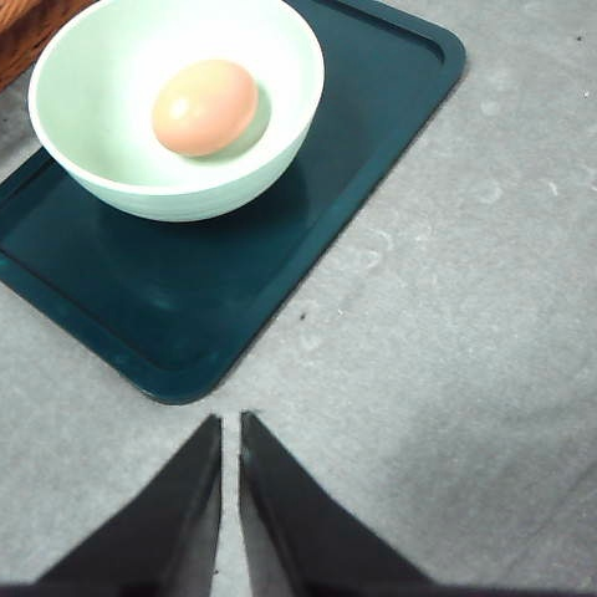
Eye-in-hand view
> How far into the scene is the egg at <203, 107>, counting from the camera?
27.3cm
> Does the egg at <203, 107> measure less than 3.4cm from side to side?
nope
